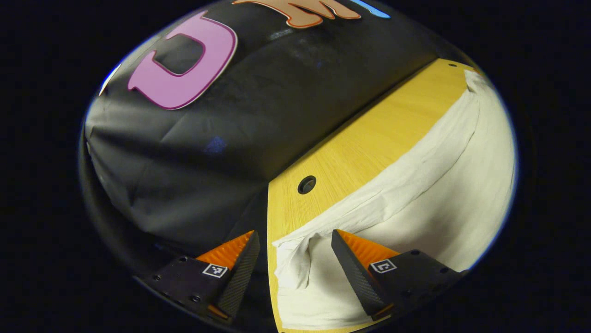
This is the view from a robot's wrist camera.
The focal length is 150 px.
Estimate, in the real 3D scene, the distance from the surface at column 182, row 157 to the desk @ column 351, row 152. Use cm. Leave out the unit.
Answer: 42.3
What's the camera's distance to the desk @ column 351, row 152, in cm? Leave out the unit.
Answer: 31.6
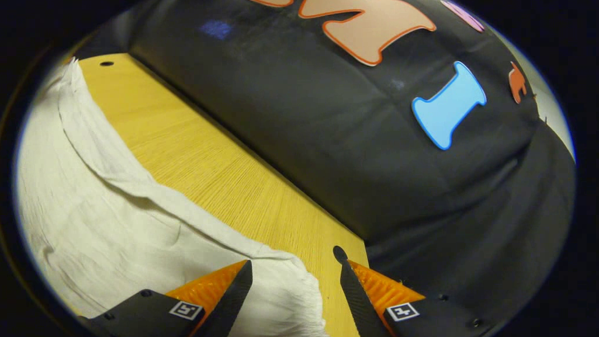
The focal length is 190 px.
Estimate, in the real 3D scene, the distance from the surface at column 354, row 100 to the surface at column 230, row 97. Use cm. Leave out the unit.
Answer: 24.7
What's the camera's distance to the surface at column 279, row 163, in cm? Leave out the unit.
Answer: 41.8
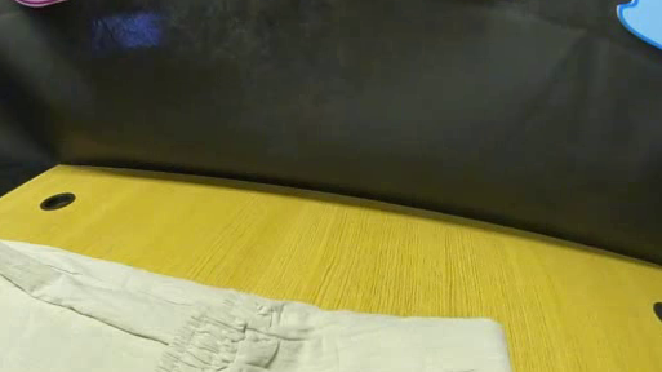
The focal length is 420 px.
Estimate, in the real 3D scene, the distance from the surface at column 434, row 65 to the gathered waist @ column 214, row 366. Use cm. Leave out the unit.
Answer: 43.0
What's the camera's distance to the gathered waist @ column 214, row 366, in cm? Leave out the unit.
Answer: 23.8
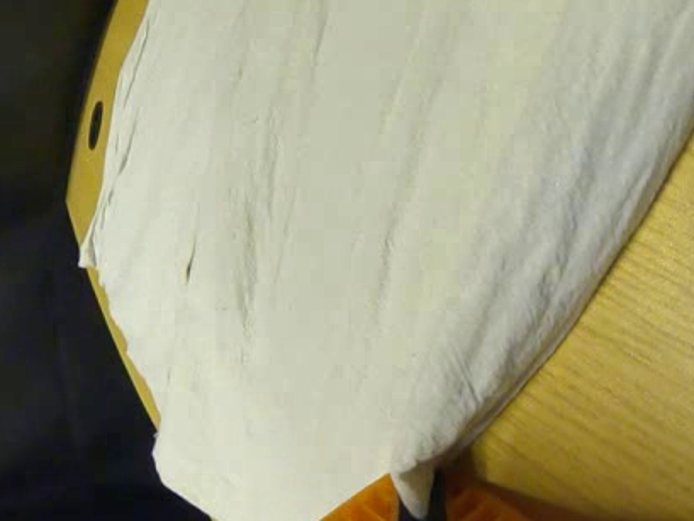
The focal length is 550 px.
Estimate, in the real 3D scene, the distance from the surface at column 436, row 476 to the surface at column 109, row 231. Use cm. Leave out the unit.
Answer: 38.0
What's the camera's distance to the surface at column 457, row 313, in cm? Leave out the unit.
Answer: 12.8
